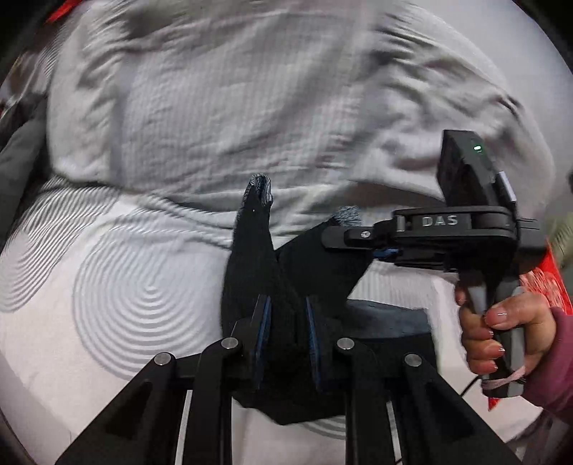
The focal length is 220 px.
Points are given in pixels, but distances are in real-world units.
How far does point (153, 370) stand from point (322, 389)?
0.058m

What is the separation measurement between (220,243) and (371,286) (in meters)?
0.308

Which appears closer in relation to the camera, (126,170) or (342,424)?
(342,424)

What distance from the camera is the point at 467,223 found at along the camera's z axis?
9.3cm

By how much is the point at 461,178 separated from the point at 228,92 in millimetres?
326

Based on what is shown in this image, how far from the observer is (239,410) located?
0.234 meters

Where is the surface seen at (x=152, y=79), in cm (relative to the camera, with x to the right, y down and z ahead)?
(-23.3, -28.2, 24.4)

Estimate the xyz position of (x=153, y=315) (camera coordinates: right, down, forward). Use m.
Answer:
(-0.197, 0.105, 0.268)

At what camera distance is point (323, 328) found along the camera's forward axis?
0.278 ft

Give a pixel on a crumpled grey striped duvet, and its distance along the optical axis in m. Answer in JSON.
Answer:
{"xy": [251, 107], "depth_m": 0.286}

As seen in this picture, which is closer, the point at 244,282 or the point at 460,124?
the point at 244,282

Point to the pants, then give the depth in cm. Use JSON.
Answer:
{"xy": [251, 258], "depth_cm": 13.3}

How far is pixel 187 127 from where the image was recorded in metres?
0.288

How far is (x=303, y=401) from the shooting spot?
4.20 inches

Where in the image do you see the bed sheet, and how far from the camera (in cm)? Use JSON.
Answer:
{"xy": [118, 286], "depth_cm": 26.8}

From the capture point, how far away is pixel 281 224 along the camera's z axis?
15.52 inches

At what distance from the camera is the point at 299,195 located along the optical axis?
36.5cm

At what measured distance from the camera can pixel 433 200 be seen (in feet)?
1.101

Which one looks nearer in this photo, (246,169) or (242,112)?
(242,112)

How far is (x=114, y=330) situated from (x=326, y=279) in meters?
0.308
